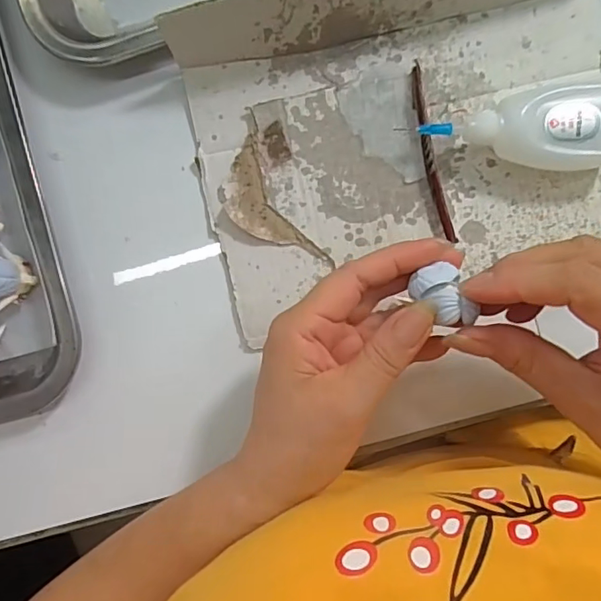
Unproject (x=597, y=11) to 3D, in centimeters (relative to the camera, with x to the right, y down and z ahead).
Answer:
(16.4, -15.9, 28.1)

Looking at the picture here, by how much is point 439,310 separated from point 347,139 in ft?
0.41

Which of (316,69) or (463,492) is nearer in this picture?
(463,492)

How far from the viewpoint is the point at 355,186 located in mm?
291

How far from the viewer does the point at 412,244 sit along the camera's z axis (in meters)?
0.23

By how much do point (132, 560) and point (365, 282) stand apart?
0.605ft

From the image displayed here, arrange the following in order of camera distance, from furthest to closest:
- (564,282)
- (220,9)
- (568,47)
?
(568,47)
(220,9)
(564,282)

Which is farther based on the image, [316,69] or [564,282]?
[316,69]

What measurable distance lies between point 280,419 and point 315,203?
0.424 feet

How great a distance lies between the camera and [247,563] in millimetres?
208

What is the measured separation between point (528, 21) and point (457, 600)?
11.41 inches

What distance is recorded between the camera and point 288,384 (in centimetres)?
22.1

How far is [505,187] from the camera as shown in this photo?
290 millimetres

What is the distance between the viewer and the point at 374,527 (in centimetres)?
19.3

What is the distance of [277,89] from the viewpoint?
0.29 metres

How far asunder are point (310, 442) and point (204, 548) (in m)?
0.08

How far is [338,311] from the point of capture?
0.745 feet

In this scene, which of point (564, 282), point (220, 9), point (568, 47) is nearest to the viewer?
point (564, 282)

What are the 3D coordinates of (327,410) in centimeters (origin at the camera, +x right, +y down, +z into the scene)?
(1.1, 4.5, 20.9)

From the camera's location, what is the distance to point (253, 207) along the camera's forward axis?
294mm

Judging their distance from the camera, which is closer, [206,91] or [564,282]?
[564,282]

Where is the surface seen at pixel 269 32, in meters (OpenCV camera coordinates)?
(-0.017, -0.144, 0.274)

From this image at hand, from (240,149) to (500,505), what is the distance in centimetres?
22.4
